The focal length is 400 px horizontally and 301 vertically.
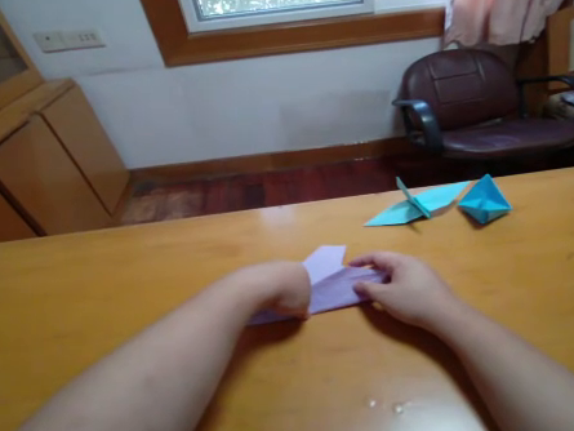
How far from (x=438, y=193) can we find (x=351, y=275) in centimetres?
22.9

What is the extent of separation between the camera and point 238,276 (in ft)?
1.217

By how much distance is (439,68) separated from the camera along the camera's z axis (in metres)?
1.565

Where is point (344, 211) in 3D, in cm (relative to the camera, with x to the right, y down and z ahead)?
(8.7, -0.9, 60.6)

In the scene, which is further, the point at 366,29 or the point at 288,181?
the point at 288,181

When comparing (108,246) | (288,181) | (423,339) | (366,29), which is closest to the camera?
(423,339)

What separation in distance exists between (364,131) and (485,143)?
0.684 metres

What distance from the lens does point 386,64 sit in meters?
1.679

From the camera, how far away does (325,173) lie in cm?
197.7

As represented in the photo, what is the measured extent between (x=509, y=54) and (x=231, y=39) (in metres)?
1.167

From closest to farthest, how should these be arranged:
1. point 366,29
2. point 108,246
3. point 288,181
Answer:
point 108,246 → point 366,29 → point 288,181

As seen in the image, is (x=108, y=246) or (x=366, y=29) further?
(x=366, y=29)

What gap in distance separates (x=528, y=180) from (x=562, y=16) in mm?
1473

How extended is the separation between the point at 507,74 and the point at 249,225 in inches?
66.80

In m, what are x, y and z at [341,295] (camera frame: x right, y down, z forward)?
(0.061, 0.115, 0.461)

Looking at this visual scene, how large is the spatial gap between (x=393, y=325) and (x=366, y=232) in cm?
16.6

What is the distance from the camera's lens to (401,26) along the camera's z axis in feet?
5.100

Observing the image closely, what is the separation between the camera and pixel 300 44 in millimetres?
1590

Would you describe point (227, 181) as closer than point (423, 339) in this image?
No

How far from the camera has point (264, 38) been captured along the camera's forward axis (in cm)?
153.7

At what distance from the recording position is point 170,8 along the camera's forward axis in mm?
1418

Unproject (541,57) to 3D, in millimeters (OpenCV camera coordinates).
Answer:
(1060, -870, 1572)

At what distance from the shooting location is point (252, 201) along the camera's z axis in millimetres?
1715
